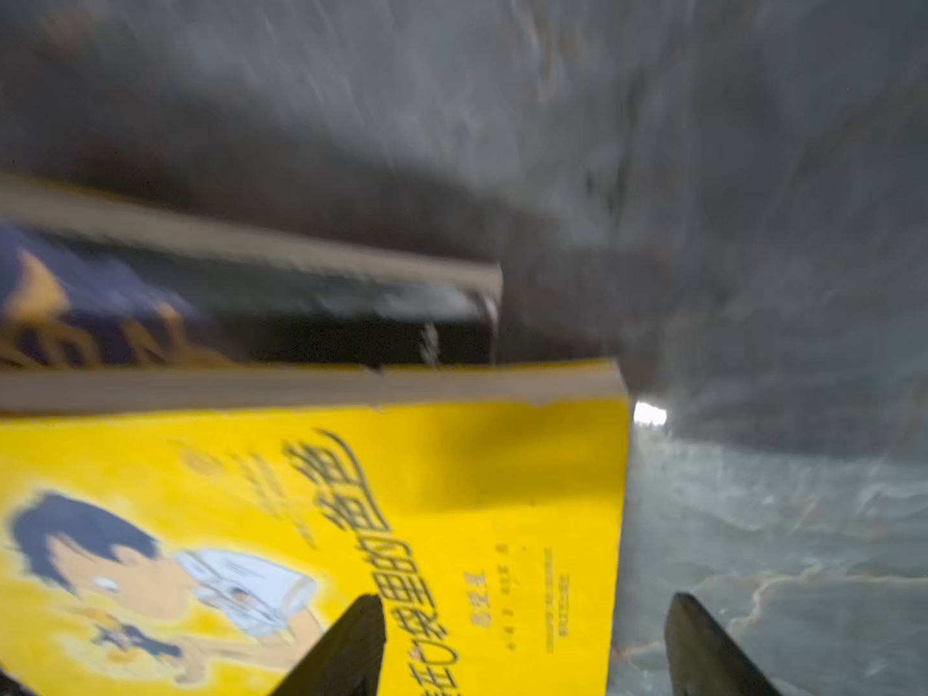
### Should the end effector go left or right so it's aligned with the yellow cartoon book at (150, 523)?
left

